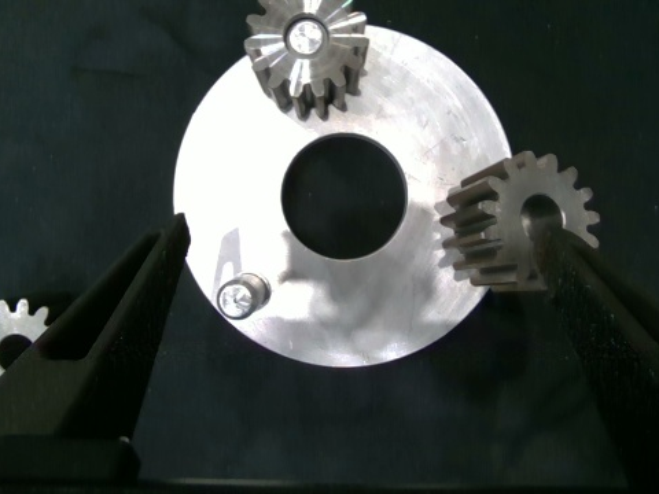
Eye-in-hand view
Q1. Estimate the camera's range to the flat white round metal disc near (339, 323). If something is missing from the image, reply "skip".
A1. ~178 millimetres

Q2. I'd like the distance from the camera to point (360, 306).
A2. ~178 millimetres

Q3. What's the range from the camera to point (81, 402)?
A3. ~68 millimetres

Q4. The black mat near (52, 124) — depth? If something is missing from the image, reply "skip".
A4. ~181 millimetres

